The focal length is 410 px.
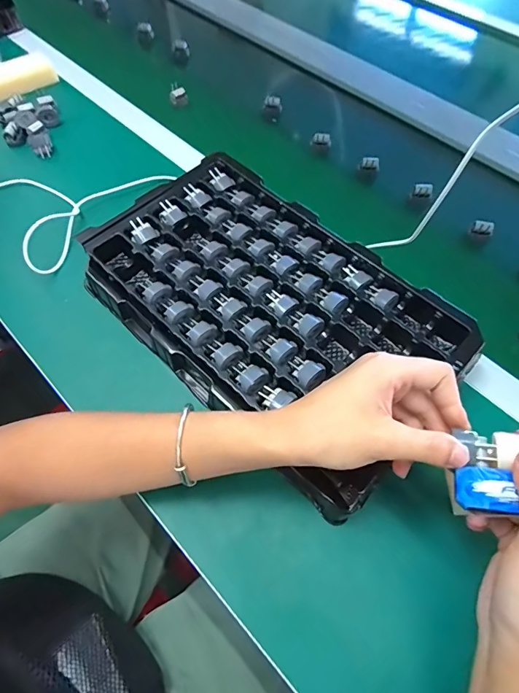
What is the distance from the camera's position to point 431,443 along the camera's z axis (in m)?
0.25

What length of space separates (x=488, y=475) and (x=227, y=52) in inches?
58.37

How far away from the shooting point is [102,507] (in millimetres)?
466

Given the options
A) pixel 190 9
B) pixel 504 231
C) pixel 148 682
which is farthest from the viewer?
pixel 190 9

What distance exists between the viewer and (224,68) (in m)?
1.34

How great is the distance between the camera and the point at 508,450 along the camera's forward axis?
25.0 centimetres

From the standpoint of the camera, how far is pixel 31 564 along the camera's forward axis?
0.43 m

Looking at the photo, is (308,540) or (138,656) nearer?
(308,540)

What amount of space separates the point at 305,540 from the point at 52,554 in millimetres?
288

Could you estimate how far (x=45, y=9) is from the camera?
3.104 ft

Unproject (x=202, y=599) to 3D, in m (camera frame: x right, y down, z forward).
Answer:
(-0.064, 0.283, 0.454)

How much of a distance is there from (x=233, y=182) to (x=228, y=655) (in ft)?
1.66

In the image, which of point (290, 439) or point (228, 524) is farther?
point (228, 524)

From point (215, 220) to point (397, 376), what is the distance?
0.897 ft

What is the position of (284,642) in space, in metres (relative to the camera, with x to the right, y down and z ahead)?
(0.019, 0.223, 0.306)

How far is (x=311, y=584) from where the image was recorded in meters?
0.32

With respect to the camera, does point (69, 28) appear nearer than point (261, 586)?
No

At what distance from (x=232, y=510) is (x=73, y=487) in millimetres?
126

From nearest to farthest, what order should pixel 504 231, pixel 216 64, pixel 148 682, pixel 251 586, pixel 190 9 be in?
pixel 251 586, pixel 148 682, pixel 504 231, pixel 190 9, pixel 216 64

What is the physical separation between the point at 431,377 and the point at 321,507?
15.0 centimetres

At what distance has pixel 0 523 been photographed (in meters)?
0.53

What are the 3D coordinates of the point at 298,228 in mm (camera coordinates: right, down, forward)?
(42, -126, 435)

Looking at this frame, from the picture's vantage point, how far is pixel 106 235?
0.41 meters
